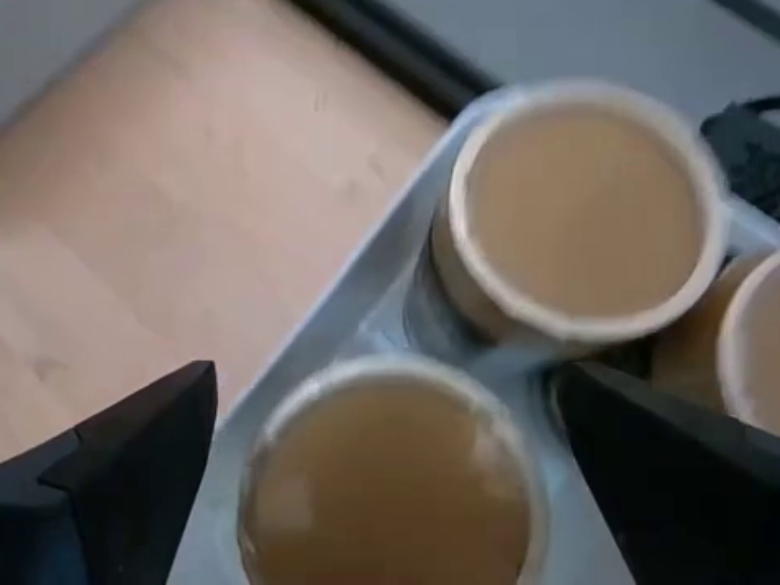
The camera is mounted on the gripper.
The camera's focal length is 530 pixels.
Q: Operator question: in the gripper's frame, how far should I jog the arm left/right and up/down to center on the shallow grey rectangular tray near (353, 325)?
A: left by 3 millimetres and down by 33 millimetres
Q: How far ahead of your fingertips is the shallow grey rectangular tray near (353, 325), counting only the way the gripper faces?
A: 101 millimetres
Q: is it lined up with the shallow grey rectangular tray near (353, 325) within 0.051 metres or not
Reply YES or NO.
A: YES
